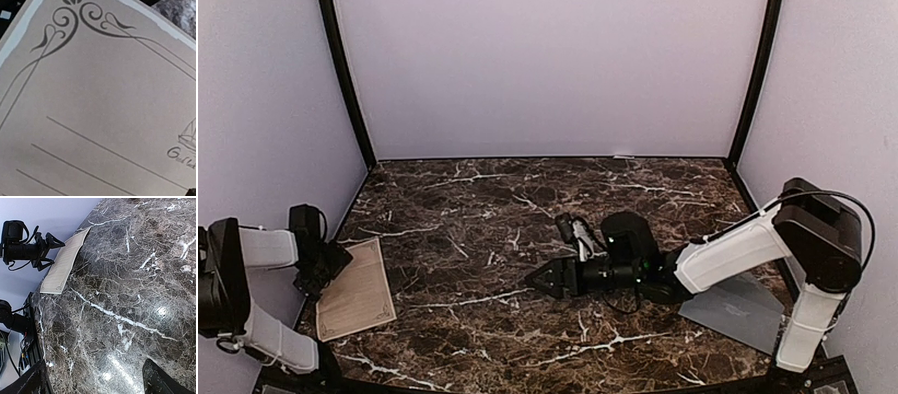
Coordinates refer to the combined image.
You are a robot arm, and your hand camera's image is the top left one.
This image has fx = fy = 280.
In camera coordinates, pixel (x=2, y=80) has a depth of 95 mm.
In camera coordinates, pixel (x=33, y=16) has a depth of 97 mm.
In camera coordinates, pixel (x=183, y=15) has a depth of 125 mm.
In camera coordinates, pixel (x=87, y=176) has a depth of 106 mm.
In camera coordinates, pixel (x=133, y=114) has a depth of 112 mm.
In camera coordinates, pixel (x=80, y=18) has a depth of 104 mm.
